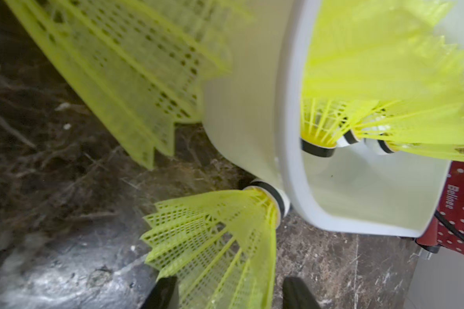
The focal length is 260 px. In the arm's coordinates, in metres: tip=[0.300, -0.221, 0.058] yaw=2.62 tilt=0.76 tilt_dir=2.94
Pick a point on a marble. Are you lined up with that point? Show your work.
Marble: at (6, 281)
Where the gripper would land, going straight down: (175, 239)
Gap right in the image ≈ -0.059 m
Gap up in the image ≈ 0.006 m (measured parallel to the ground, though from here the point appears below the landing spot)
Image right, in the arm's axes = (cos(yaw), sin(yaw)) = (cos(2.62), sin(2.62)) = (-0.867, 0.498)
Image up, in the arm's axes = (-sin(yaw), cos(yaw)) = (-0.498, -0.867)
Move = gap right × image right + gap up × image up = -0.059 × (-0.867, 0.498) + 0.006 × (-0.498, -0.867) = (0.048, -0.035) m
Goal = tip + move = (0.300, -0.221) + (0.048, -0.035) = (0.348, -0.256) m
Length of the move = √(0.048² + (-0.035)²) = 0.059 m
Lined up (within 0.02 m)? 0.059 ≥ 0.02, so no
